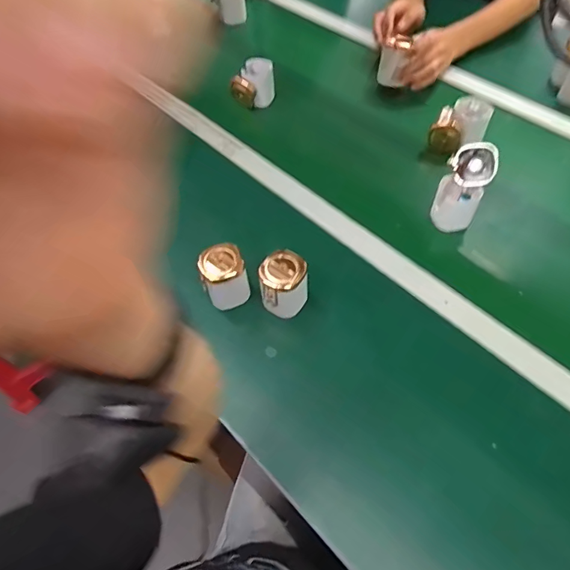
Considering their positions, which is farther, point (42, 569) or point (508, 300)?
point (508, 300)

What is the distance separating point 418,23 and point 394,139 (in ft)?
0.849

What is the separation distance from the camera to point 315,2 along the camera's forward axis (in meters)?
1.173

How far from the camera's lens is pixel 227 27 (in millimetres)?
1017

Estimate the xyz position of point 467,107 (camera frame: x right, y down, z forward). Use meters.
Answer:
(0.295, -0.287, 0.701)

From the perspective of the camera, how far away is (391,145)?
0.841 m

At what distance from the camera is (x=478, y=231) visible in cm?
85.1

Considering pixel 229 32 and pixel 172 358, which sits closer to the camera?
pixel 172 358

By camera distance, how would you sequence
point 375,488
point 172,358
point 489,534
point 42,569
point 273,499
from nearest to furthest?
1. point 172,358
2. point 42,569
3. point 489,534
4. point 375,488
5. point 273,499

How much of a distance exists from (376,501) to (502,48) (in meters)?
0.862

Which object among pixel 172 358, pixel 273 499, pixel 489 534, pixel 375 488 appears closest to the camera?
pixel 172 358

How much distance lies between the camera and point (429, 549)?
0.456 metres

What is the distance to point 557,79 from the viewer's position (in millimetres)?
815

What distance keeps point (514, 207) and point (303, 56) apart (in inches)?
28.10

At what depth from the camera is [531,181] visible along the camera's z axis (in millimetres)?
792

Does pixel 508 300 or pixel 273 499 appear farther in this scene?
pixel 508 300

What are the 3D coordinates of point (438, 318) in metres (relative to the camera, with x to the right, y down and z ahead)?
(0.200, 0.044, 0.566)

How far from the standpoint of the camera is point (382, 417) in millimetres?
551

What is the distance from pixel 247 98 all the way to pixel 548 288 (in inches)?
26.99

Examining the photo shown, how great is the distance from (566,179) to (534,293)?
224 mm

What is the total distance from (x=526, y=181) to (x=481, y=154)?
0.253 m

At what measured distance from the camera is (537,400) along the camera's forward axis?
0.488 meters

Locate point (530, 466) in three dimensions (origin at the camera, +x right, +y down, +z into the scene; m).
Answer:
(0.257, 0.191, 0.454)
